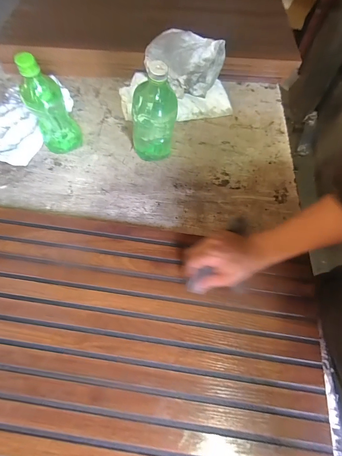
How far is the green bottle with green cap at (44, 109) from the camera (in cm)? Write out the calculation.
Edges: (20, 52), (70, 152)
Physical size ≈ 21.3 cm
Apparent size = sqrt((70 - 20)^2 + (152 - 52)^2) = 112 px
Focal length ≈ 250 px
Distance from the camera = focal length * physical size / apparent size = 250 * 21.3 / 112 = 47.5 cm
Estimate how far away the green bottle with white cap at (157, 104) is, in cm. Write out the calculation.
Edges: (154, 60), (154, 160)
Physical size ≈ 18.8 cm
Apparent size = 160 - 60 = 100 px
Distance from the camera = focal length * physical size / apparent size = 250 * 18.8 / 100 = 47.0 cm
